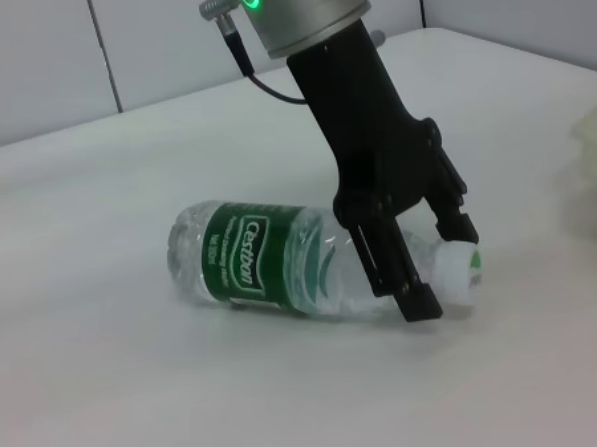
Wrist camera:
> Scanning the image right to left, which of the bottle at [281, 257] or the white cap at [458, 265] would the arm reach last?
The bottle.
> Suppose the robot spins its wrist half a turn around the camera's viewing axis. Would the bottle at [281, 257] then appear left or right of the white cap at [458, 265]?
Right.
